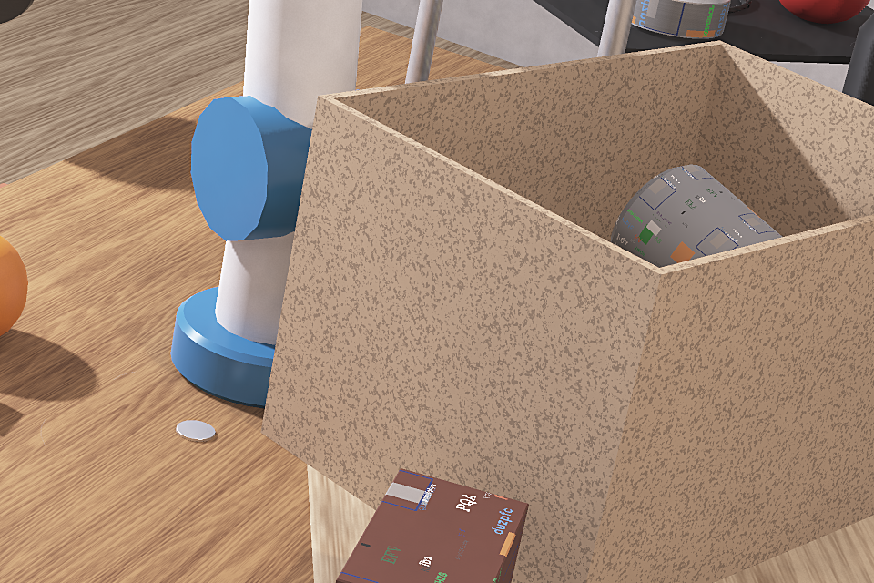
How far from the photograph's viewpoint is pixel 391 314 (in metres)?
1.23

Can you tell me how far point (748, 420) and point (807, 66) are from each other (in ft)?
11.65

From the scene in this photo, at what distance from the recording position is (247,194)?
131.3 cm

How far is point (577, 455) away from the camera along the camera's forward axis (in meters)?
1.15

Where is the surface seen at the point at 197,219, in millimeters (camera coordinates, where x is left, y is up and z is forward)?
(179, 54, 1624)

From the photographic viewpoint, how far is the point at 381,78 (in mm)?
2012

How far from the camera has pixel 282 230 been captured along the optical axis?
52.29 inches

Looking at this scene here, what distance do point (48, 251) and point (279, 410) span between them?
0.941 feet

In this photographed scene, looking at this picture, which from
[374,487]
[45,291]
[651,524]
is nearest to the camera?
[651,524]

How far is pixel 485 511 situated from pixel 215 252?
1.648 feet

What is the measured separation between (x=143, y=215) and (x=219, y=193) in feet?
0.94

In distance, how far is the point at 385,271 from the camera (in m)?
1.23

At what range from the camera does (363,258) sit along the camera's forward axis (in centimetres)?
124.2

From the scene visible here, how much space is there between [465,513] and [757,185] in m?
0.47

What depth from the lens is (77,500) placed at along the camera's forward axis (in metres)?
1.22

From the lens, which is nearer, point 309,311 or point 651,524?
point 651,524

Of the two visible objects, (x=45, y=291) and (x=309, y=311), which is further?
(x=45, y=291)

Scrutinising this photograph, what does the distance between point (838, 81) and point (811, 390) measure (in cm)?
348.6

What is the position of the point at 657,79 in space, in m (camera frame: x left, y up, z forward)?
(-0.149, 0.143, 1.468)

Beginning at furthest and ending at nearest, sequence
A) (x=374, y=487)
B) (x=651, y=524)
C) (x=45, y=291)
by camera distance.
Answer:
(x=45, y=291), (x=374, y=487), (x=651, y=524)

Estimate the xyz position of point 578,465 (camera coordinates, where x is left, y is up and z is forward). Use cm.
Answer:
(-7.5, -9.2, 115.2)

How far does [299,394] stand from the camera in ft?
4.27

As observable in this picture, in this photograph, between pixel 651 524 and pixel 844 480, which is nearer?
pixel 651 524
